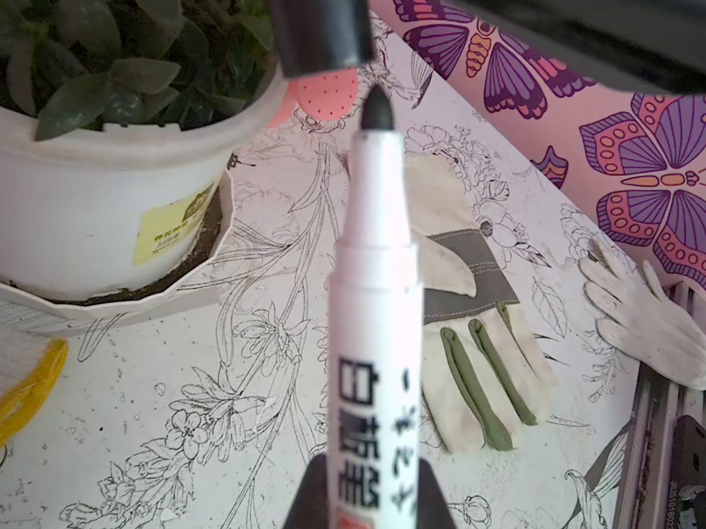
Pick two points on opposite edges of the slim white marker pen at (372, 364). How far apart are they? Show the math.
Actual size ~ 1.2 cm
Endpoints: (328, 364), (419, 366)
Size in the image = sqrt((419 - 328)**2 + (366 - 364)**2) = 91 px
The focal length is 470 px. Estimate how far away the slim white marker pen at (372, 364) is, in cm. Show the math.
Depth = focal length * actual size / size in the image = 470 * 1.2 / 91 = 6.2 cm
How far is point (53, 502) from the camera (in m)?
0.21
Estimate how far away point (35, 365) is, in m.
0.23
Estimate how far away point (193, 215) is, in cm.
25.0
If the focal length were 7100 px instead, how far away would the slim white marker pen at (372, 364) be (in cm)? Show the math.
Depth = focal length * actual size / size in the image = 7100 * 1.2 / 91 = 93.6 cm
